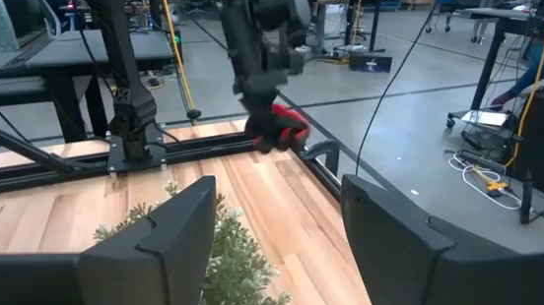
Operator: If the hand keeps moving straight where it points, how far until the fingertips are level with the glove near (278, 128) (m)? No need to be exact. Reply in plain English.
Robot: The axial distance from the jaws to the glove near (278, 128) is 0.39m.
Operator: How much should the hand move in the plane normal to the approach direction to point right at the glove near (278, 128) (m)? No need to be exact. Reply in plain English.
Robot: To line the gripper up with the glove near (278, 128) in its own frame, it should move 0.03m right and 0.12m down.
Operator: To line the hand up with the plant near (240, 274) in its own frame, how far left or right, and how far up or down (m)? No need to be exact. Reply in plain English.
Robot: Aligning the claw with the plant near (240, 274) in the gripper frame takes 0.02m left and 0.15m down.
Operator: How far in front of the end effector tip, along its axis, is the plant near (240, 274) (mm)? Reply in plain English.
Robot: Only counting the approach direction, the plant near (240, 274) is forward of the fingertip plane by 109mm.
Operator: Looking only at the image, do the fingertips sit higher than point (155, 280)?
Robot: Yep.
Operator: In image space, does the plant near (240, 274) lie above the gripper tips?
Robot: Nope.
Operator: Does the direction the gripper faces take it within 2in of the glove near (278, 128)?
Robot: Nope
